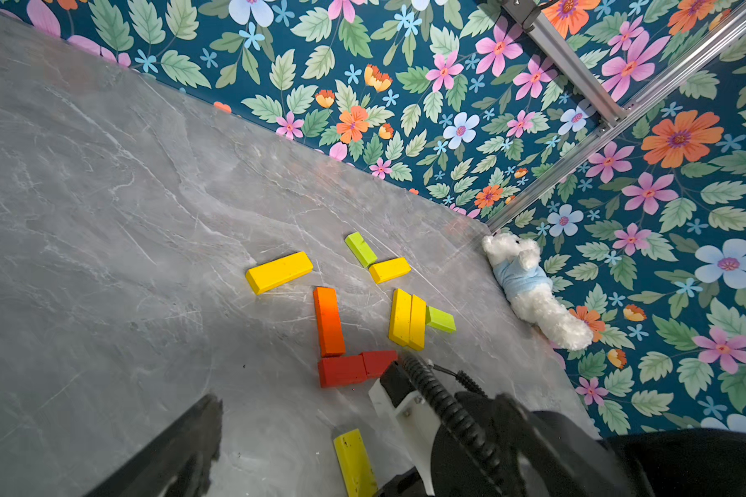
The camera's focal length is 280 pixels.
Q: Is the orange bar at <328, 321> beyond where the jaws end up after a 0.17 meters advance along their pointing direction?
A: Yes
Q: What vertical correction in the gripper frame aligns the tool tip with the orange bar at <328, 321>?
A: Down by 6.2 inches
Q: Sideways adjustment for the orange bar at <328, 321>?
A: Left by 1.8 inches
